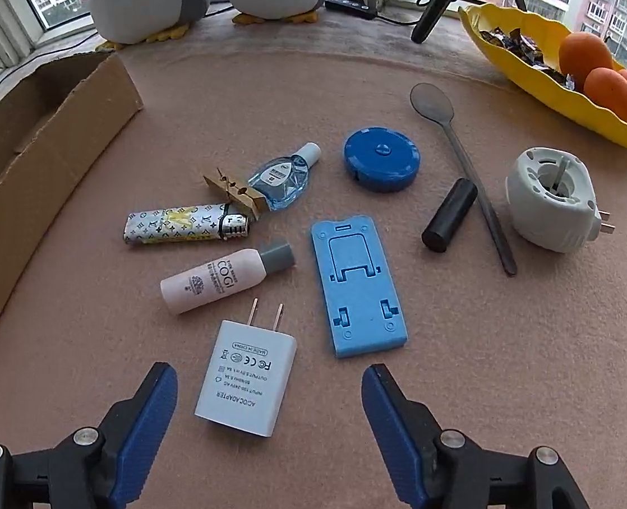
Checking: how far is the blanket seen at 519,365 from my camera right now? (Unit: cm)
15.9 cm.

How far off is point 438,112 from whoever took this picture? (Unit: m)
0.250 m.

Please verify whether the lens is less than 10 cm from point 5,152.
No.

